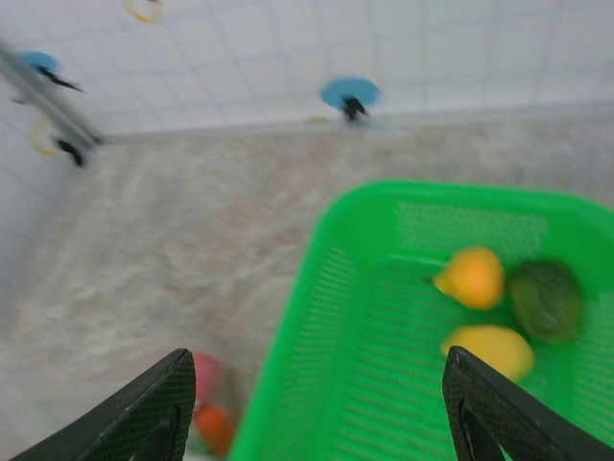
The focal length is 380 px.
Suppose you trimmed away the right half of the picture. Would most of the orange fruit located at column 214, row 424 remain?
A) yes B) no
Answer:
A)
If the arm swaps the places of the smooth pale yellow fruit located at column 497, row 346 and the orange fruit located at column 214, row 424, which way does the orange fruit located at column 214, row 424 travel in the image, left or right?
A) right B) left
Answer:
A)
Is the smooth pale yellow fruit located at column 497, row 346 inside a full-height crop that spans from the image's right edge to the gripper?
A) no B) yes
Answer:
B)
